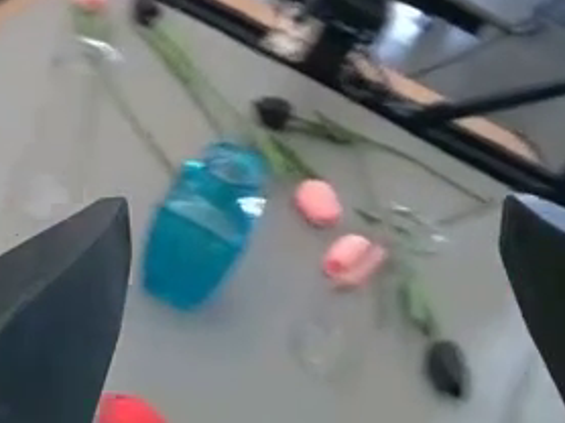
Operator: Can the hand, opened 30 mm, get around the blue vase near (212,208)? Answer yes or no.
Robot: no
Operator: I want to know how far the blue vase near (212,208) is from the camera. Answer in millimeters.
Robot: 444 mm
